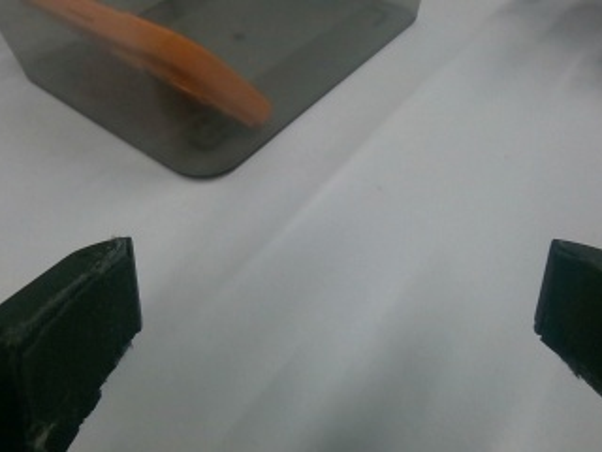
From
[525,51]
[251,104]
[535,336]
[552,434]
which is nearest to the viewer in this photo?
[552,434]

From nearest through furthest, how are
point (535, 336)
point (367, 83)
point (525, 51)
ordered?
point (535, 336)
point (367, 83)
point (525, 51)

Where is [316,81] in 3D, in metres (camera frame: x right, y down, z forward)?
(0.009, -0.082, 0.231)

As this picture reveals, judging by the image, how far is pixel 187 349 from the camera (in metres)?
0.150

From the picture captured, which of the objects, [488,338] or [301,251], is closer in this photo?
[488,338]

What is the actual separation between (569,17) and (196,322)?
13.48 inches

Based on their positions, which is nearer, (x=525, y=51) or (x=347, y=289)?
(x=347, y=289)

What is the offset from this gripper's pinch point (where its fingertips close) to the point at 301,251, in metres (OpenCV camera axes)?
(-0.009, 0.003, 0.062)

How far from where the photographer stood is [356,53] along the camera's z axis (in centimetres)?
25.4

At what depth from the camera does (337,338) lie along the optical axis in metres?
0.154

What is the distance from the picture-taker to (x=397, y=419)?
137mm

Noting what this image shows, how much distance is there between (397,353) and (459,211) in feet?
0.254

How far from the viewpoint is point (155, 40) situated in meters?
0.144

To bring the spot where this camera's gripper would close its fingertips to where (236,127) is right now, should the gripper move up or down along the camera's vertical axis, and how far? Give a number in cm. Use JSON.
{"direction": "up", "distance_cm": 5.4}

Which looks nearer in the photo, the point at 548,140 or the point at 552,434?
the point at 552,434

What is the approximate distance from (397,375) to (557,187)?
13.0 centimetres

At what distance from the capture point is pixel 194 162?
19.5 centimetres

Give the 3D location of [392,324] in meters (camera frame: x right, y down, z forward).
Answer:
(0.035, 0.038, 0.157)

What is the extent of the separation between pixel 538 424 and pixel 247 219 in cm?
13.5

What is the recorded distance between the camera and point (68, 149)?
8.25 inches

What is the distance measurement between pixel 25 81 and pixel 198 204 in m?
0.150

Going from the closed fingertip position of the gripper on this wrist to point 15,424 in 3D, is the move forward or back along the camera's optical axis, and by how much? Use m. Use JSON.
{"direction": "back", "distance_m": 0.059}

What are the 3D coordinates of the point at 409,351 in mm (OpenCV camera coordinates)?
(40, 46, 151)

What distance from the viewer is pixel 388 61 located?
26.4 cm

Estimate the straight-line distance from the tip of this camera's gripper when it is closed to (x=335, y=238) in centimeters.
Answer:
6.7

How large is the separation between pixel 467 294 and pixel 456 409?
4.6cm

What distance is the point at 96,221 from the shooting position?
0.601 ft
